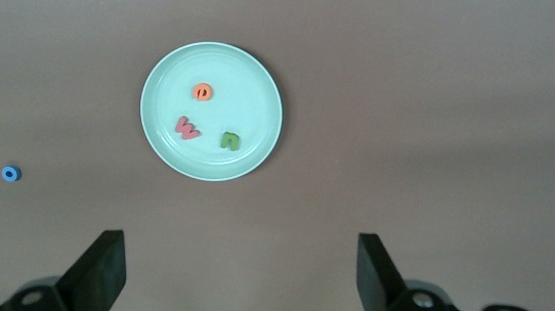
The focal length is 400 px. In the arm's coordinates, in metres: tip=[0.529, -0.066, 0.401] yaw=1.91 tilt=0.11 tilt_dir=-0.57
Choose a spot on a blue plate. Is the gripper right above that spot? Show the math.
Blue plate: at (242, 110)
Going straight down, the gripper lands at: (284, 89)
Offset right in the image: about -0.059 m
Offset up in the image: about -0.031 m
Image right, in the arm's axes = (cos(yaw), sin(yaw)) = (cos(1.91), sin(1.91)) = (-0.333, 0.943)
Image up, in the arm's axes = (-sin(yaw), cos(yaw)) = (-0.943, -0.333)
Move = offset right * image right + offset up * image up = -0.059 * (-0.333, 0.943) + (-0.031) * (-0.943, -0.333) = (0.049, -0.045) m
New position = tip + move = (0.529, -0.066) + (0.049, -0.045) = (0.578, -0.111) m
Length of the move = sqrt(0.049^2 + (-0.045)^2) = 0.067 m
Lined up (within 0.02 m)? 0.067 >= 0.02, so no
